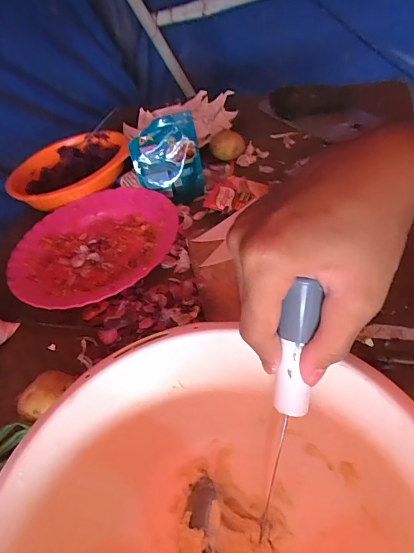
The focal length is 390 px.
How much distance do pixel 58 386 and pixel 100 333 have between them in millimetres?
87

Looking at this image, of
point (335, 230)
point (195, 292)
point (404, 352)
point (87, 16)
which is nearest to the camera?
point (335, 230)

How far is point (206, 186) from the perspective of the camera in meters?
0.56

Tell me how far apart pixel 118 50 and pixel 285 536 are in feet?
4.51

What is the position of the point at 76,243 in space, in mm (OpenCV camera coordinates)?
(-179, -45, 535)

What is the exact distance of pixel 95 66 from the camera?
3.625 ft

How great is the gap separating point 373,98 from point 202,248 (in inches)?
19.64

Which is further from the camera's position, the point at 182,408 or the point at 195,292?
the point at 195,292

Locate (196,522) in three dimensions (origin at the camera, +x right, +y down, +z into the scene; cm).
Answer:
(-0.6, 15.4, 24.3)

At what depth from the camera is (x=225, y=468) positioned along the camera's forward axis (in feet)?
0.98

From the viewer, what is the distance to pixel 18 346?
1.428 feet

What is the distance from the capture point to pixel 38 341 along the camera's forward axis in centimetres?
43.2

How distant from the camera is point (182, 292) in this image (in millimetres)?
427

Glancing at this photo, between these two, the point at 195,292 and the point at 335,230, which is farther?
the point at 195,292

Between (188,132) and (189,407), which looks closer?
(189,407)

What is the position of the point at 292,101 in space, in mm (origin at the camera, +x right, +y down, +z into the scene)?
(150, -305, 681)

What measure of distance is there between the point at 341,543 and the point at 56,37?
1145mm

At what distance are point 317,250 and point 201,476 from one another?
0.20 m

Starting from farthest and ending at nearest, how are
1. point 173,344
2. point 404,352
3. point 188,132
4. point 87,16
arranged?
point 87,16 → point 188,132 → point 404,352 → point 173,344

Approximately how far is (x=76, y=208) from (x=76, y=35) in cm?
71.8

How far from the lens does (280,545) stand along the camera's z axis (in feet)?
0.82

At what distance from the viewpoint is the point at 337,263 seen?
0.581 feet

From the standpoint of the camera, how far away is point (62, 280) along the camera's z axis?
48.8cm
